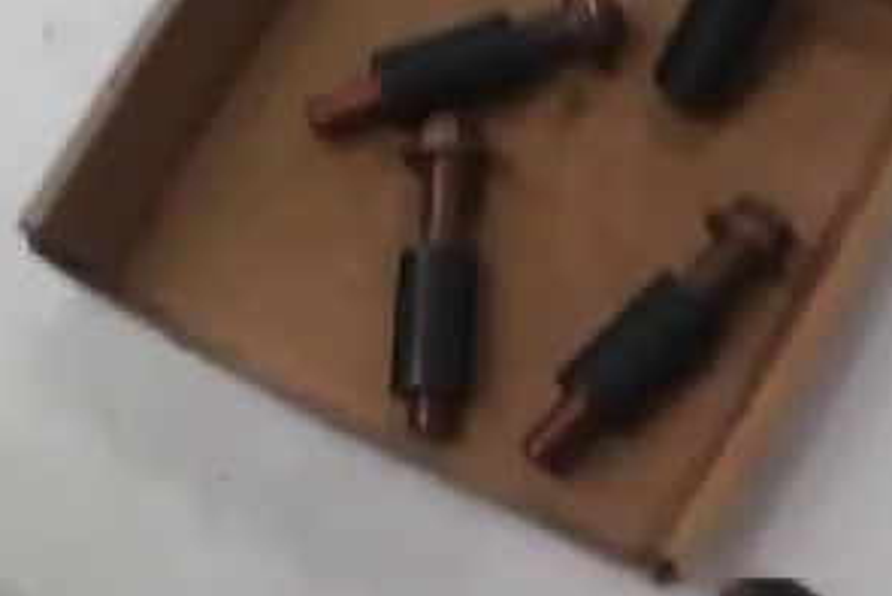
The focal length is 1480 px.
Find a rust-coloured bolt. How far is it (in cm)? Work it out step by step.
Location: (666, 334)
Edges: (541, 467), (779, 214)
Apparent size = √((779 − 541)² + (467 − 214)²) = 347 px
Real size ≈ 7.5 cm
Distance from the camera = focal length × real size ÷ apparent size = 1480 × 7.5 ÷ 347 = 32.0 cm
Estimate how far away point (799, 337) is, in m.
0.280
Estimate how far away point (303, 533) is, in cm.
32.4
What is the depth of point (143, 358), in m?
0.344
